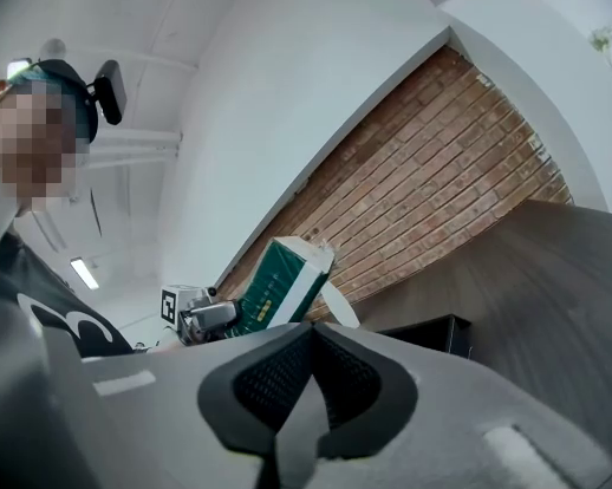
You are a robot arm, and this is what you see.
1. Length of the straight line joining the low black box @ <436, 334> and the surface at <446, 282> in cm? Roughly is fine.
29 centimetres.
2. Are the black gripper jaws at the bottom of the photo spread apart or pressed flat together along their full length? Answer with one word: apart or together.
Apart
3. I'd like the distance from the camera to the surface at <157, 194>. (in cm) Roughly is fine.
232 centimetres.
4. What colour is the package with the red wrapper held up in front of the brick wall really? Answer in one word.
Green
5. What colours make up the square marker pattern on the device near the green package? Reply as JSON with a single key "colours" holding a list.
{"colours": ["black", "white"]}
